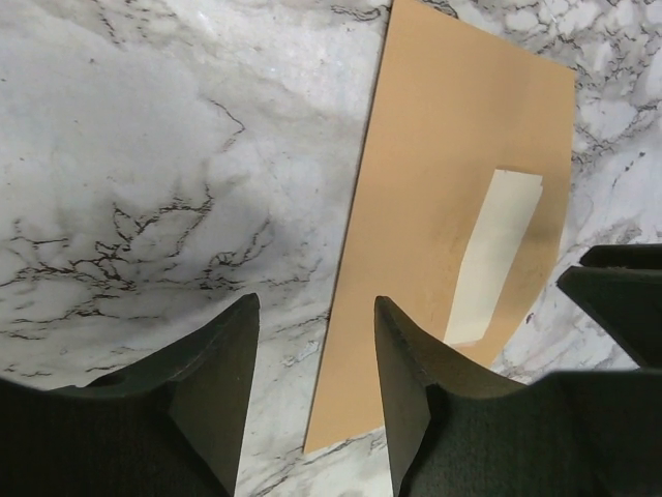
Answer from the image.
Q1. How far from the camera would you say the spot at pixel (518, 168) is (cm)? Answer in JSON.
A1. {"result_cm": 22.7}

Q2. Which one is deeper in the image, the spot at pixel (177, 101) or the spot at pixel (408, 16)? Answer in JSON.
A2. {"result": "spot at pixel (408, 16)"}

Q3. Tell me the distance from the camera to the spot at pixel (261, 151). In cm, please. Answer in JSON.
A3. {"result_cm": 14.3}

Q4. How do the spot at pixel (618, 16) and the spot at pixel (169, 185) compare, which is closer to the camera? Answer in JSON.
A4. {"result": "spot at pixel (169, 185)"}

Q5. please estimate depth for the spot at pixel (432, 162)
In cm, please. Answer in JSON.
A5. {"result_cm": 19.0}

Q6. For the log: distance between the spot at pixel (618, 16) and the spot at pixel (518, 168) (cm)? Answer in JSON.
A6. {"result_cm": 10.8}

